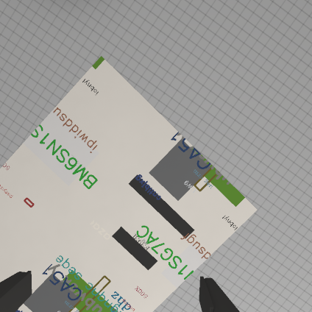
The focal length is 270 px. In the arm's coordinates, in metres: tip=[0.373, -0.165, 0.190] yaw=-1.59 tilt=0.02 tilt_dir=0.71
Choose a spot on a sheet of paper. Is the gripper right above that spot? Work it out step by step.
Sheet of paper: pixel (91, 228)
Where the gripper would land: (141, 221)
Gap right in the image ≈ -0.050 m
Gap up in the image ≈ -0.008 m
Image right, in the arm's axes = (cos(yaw), sin(yaw)) = (cos(-1.59), sin(-1.59)) = (-0.019, -1.000)
Image up, in the arm's axes = (-sin(yaw), cos(yaw)) = (1.000, -0.019)
Move = gap right * image right + gap up * image up = -0.050 * (-0.019, -1.000) + (-0.008) * (1.000, -0.019) = (-0.007, 0.050) m
Goal = tip + move = (0.373, -0.165) + (-0.007, 0.050) = (0.366, -0.115) m
Length of the move = sqrt((-0.007)^2 + 0.050^2) = 0.050 m
Lined up (within 0.02 m)? 0.050 >= 0.02, so no
